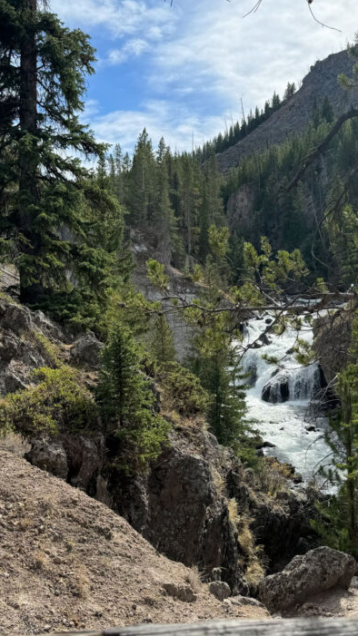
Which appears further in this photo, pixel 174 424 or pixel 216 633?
pixel 174 424

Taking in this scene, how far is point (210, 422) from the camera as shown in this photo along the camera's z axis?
63.8 ft

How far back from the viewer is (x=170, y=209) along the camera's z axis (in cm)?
6176

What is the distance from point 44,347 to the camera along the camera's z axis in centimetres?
953

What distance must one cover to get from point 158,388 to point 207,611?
5.34 metres

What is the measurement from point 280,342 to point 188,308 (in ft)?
105

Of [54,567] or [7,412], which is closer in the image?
[54,567]

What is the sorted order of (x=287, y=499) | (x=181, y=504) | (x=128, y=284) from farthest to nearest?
(x=128, y=284)
(x=287, y=499)
(x=181, y=504)

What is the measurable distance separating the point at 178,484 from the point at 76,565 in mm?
3649

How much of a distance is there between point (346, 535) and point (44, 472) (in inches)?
386

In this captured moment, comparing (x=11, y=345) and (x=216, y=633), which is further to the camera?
(x=11, y=345)

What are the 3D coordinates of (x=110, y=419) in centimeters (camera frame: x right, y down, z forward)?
(-109, 163, 849)

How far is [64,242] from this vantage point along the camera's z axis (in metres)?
12.0

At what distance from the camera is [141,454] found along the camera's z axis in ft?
27.3

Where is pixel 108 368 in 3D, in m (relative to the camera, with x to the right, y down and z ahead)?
(-1.11, 0.80, 8.38)

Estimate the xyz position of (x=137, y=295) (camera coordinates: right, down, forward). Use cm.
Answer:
(-56, -31, 721)

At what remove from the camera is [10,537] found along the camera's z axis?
558 centimetres

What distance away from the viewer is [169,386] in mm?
11520

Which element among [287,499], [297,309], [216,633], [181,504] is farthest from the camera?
[287,499]

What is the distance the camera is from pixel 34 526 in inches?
232

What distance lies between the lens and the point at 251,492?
14.6 metres

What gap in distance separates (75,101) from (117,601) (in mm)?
10981

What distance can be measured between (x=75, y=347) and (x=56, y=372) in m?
1.61
